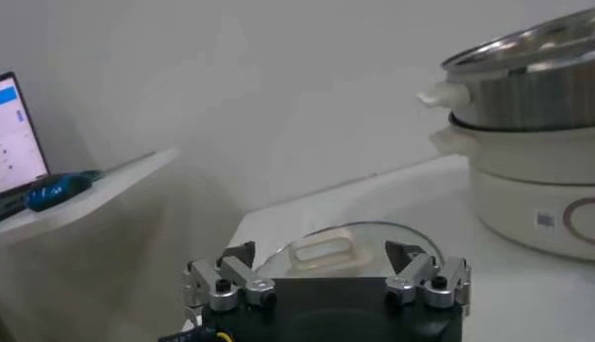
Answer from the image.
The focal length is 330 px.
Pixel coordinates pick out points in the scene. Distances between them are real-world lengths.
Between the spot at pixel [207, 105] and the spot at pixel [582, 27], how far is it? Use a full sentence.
Between the spot at pixel [582, 27] and the spot at pixel [207, 105], the distance is 26.3 inches.
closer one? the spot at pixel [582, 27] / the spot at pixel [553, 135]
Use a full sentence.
Looking at the spot at pixel [582, 27] and the spot at pixel [553, 135], the camera sits closer to the spot at pixel [553, 135].
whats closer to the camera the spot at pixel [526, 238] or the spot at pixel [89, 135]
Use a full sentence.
When the spot at pixel [526, 238] and the spot at pixel [89, 135] are compared by distance to the camera, the closer is the spot at pixel [526, 238].
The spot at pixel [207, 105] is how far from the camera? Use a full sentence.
The spot at pixel [207, 105] lies at roughly 28.9 inches from the camera.
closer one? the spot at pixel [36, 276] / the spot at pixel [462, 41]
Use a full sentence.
Checking the spot at pixel [36, 276] against the spot at pixel [462, 41], the one with less depth is the spot at pixel [462, 41].
